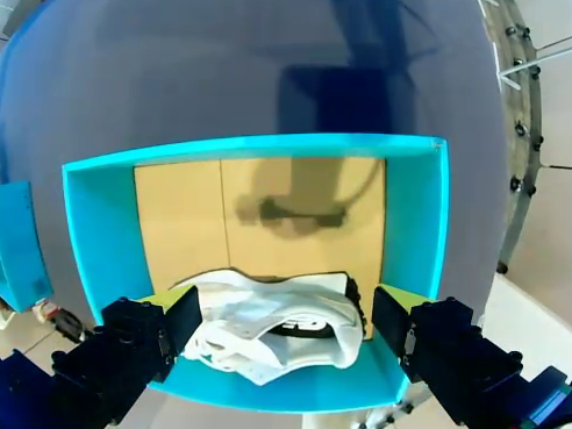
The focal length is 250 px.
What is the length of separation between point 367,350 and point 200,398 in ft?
0.807

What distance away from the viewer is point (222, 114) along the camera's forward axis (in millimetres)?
296

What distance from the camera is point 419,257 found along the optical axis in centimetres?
20.8

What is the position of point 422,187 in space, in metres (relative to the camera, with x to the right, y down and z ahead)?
(0.122, -0.022, 0.196)

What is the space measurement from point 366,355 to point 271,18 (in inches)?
19.88

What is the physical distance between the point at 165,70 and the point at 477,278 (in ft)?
1.983

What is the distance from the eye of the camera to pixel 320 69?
275mm

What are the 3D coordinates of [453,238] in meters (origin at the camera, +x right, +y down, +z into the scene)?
(0.253, 0.042, 0.308)

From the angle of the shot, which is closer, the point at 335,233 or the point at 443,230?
the point at 443,230

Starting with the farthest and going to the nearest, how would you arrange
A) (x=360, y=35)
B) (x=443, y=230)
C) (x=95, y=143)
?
(x=95, y=143), (x=360, y=35), (x=443, y=230)

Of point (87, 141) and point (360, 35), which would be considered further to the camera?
point (87, 141)

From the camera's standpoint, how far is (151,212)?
0.327 metres

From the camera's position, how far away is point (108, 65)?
0.943 ft

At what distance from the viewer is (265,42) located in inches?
10.67

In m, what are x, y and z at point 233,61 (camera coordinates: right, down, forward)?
(-0.072, -0.205, 0.280)

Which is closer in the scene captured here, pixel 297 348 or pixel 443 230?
pixel 443 230

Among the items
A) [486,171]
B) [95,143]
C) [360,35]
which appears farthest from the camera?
[95,143]

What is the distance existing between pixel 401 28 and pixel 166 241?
46.9 cm

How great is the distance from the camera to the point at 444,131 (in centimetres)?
27.8

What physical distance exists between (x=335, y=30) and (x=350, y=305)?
0.356 metres

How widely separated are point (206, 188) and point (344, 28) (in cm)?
29.3

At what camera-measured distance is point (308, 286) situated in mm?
305

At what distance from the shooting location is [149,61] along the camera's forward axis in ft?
0.932
